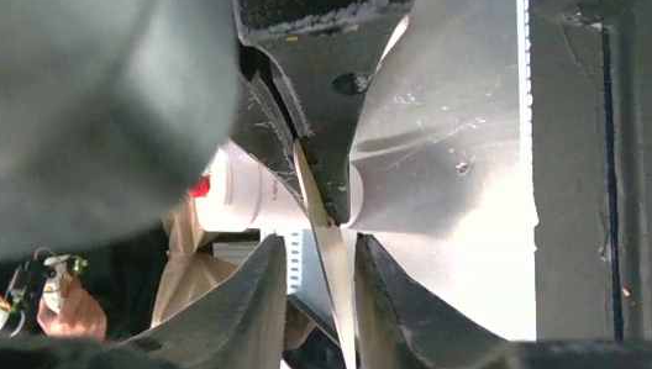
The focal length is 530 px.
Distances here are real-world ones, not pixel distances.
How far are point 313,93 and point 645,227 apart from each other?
30.0cm

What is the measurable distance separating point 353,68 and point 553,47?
0.34 m

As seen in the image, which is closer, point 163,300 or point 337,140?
point 337,140

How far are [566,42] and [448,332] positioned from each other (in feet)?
1.18

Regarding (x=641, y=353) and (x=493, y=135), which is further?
(x=493, y=135)

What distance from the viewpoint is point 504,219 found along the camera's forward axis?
41.7 cm

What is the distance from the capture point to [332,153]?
0.443 ft

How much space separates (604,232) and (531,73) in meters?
0.13

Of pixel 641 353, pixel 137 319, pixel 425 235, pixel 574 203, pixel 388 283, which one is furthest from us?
pixel 137 319

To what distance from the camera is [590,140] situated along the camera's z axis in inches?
14.12

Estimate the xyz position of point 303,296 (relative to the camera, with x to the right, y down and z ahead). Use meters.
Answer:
(-0.028, 0.139, 0.660)

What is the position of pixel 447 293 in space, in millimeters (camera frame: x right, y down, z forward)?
(105, 94, 462)

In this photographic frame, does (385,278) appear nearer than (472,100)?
Yes

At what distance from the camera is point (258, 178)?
1.616 ft

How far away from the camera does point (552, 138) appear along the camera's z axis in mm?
384

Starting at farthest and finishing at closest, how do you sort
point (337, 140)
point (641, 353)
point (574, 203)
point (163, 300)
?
point (163, 300) > point (574, 203) > point (337, 140) > point (641, 353)

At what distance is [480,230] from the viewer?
43.7 cm

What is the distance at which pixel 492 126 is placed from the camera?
433 mm

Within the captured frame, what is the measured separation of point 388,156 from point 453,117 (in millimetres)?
94

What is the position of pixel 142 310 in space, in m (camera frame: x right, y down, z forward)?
(-0.375, 0.257, 1.084)

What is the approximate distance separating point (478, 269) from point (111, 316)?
0.86 metres

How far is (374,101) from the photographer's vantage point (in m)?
0.57

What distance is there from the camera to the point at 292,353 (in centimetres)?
65.2
